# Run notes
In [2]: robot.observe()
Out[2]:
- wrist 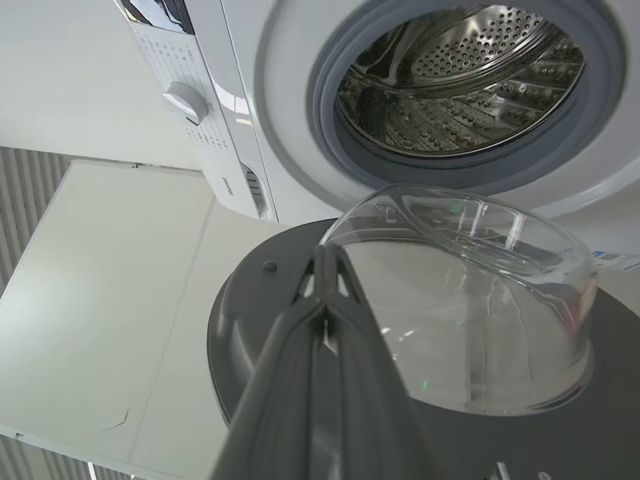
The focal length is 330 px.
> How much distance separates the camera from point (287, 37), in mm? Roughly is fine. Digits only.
330
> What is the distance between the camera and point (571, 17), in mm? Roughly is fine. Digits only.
276
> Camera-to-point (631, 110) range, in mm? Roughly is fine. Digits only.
337
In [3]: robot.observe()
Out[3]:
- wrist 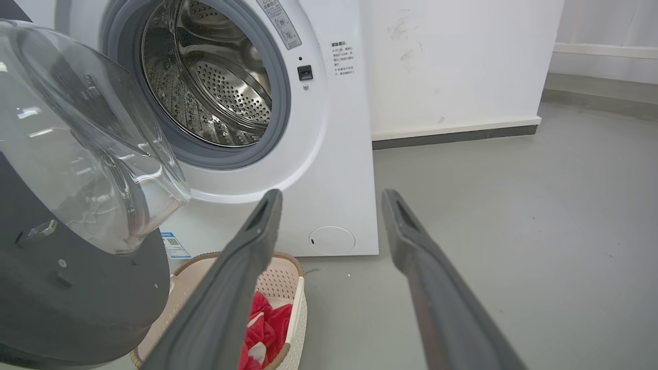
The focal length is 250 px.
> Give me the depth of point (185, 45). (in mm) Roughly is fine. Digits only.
760
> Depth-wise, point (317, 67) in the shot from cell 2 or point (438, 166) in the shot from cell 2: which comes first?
point (317, 67) in the shot from cell 2
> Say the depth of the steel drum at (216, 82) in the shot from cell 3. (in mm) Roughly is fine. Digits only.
817
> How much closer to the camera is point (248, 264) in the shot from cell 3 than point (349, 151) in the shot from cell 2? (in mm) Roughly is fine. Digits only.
433
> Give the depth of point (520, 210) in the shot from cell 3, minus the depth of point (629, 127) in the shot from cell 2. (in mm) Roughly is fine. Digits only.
365
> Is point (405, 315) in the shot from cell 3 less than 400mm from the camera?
No
